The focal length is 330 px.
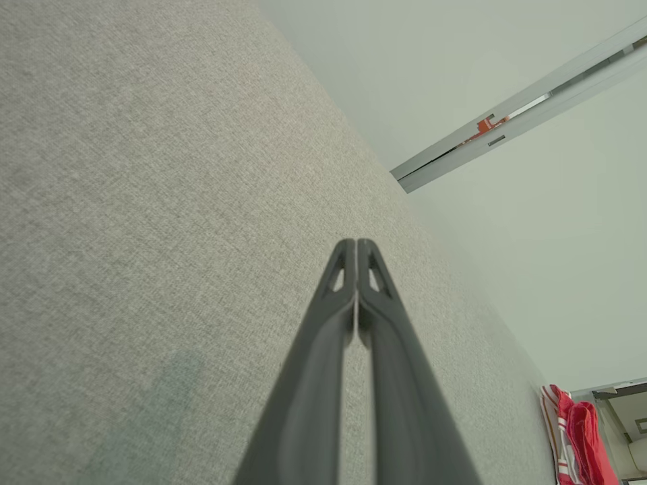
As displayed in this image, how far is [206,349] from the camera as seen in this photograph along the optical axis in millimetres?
158

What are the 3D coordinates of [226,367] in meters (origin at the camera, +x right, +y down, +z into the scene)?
(-0.046, 0.060, 0.162)

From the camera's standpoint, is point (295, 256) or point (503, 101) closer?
point (295, 256)

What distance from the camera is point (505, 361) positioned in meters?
0.448

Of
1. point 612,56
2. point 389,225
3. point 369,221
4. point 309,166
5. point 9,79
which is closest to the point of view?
point 9,79

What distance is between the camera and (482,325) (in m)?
0.436

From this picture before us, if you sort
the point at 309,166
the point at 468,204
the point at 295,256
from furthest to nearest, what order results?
the point at 468,204, the point at 309,166, the point at 295,256

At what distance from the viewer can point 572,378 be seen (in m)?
1.028

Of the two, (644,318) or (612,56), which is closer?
(612,56)

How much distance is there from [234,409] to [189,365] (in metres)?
0.031

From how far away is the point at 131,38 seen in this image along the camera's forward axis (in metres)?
0.195

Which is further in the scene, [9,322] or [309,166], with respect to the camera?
[309,166]

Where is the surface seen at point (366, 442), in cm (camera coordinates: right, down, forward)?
(2.7, 12.2, 20.0)

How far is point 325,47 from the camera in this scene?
62.4 cm

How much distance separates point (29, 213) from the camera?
5.08 inches

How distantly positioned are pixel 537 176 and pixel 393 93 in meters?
0.362

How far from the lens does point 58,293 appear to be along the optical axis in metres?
0.128

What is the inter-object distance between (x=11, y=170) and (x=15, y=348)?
0.224ft

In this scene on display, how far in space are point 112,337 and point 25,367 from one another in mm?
27

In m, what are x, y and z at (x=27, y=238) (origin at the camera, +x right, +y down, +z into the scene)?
(-0.111, -0.001, 0.126)

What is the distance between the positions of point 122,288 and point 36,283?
1.14 inches

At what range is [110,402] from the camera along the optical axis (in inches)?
5.03
